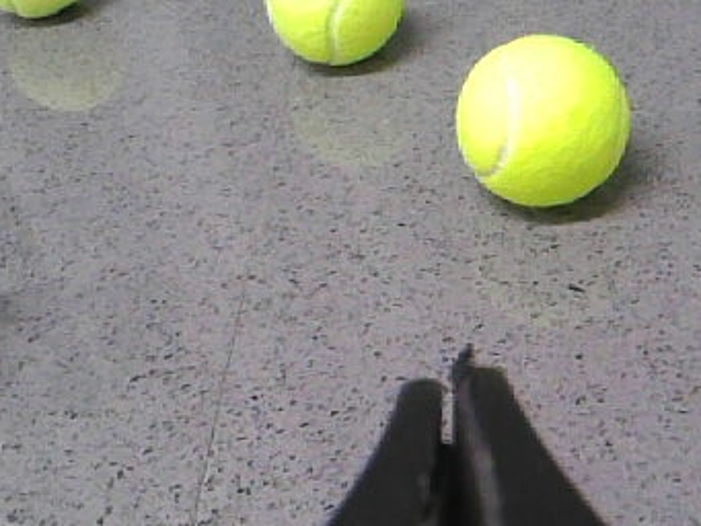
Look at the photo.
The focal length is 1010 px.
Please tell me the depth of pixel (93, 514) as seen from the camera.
12.6 in
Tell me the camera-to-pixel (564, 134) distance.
14.1 in
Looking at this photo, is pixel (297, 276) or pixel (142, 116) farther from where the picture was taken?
pixel (142, 116)
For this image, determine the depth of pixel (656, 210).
15.1 in
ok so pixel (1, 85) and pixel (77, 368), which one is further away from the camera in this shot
pixel (1, 85)
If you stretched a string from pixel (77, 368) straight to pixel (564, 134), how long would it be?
7.5 in
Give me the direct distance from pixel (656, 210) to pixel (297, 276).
5.5 in
